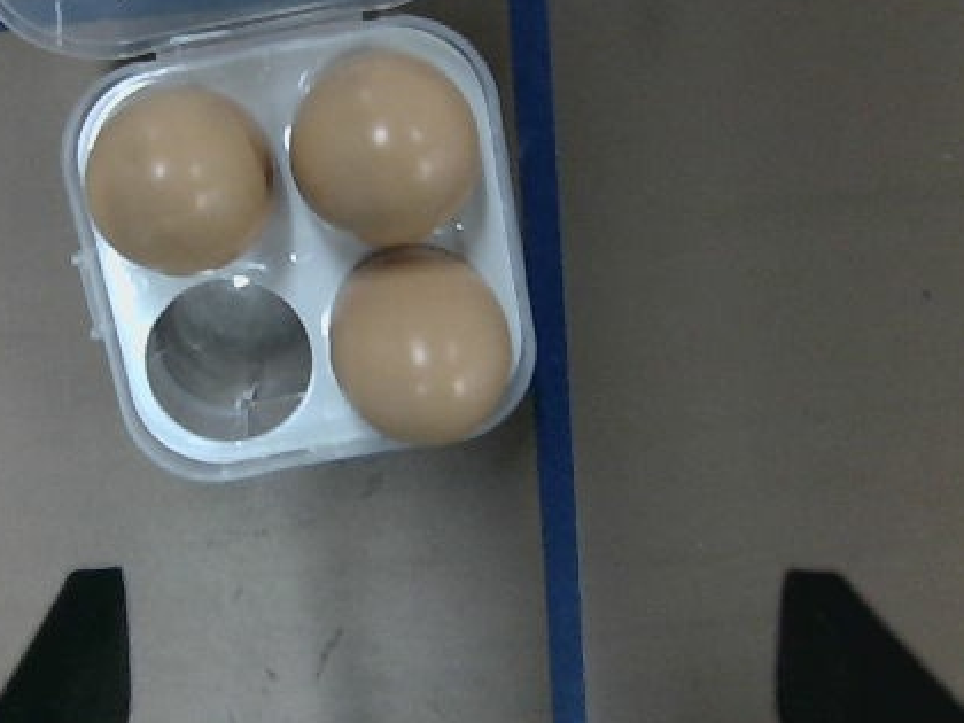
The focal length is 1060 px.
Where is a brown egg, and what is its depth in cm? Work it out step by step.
Pixel: (418, 329)
Endpoints: (421, 249), (421, 444)
Size in pixels = 444 - 249 = 195 px
Real size ≈ 4.4 cm
Depth = focal length · real size / size in pixels = 1060 · 4.4 / 195 = 23.9 cm
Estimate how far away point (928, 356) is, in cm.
29.0
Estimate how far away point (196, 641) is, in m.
0.307
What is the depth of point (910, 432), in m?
0.295
